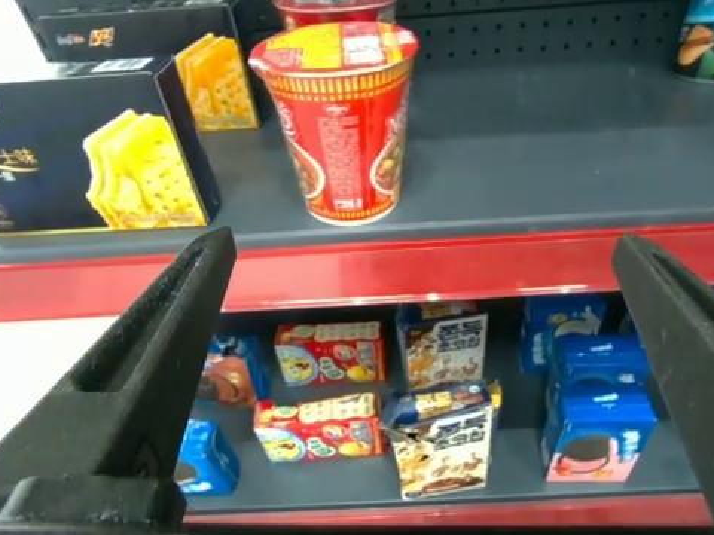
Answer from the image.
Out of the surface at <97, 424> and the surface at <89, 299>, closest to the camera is the surface at <97, 424>.
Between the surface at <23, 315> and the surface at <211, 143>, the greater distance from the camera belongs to the surface at <211, 143>.
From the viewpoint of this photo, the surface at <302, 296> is 329 millimeters away.
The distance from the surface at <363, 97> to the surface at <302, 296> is 136 millimeters.
